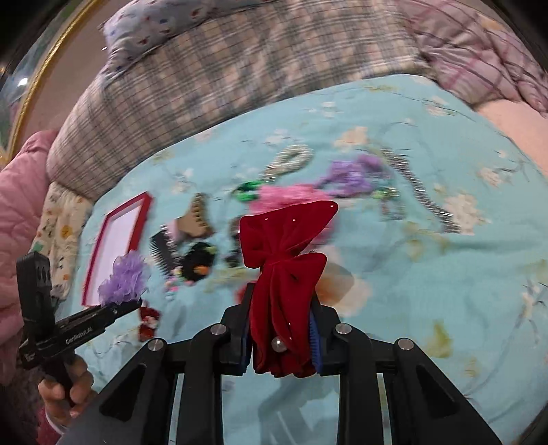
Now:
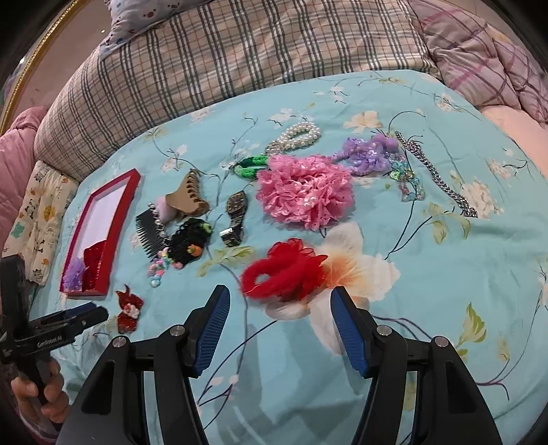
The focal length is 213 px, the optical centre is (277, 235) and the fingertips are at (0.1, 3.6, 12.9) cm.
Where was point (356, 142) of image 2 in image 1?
[340, 165]
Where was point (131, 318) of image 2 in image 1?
[150, 328]
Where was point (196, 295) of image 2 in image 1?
[206, 309]
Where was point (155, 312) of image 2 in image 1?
[171, 323]
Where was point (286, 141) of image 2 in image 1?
[278, 166]
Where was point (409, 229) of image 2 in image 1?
[385, 248]
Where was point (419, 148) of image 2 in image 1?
[405, 162]
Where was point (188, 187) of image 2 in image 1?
[194, 211]
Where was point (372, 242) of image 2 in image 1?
[350, 263]
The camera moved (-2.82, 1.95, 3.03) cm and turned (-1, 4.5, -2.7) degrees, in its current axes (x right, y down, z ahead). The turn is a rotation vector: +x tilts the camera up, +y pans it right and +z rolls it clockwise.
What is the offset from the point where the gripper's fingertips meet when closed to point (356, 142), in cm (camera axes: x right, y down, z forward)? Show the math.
Match in image 1: (340, 165)
Lens distortion: too large to triangulate
Depth ≈ 21.1 cm
Right of the camera ≈ 8.8 cm
Down from the camera ≈ -10.5 cm
From the fingertips = (right, down, depth) − fingertips = (8.8, -10.5, 21.1) − (0.1, 3.6, 12.9) = (8.7, -14.1, 8.2) cm
Would the fingertips close on that exact spot? no
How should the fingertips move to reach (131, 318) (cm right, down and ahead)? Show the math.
Match in image 1: (150, 328)
Lens distortion: too large to triangulate
Depth ≈ 21.9 cm
Right of the camera ≈ -19.7 cm
Down from the camera ≈ 11.1 cm
From the fingertips = (right, down, depth) − fingertips = (-19.7, 11.1, 21.9) − (0.1, 3.6, 12.9) = (-19.8, 7.5, 9.0) cm
Would the fingertips close on that exact spot? no
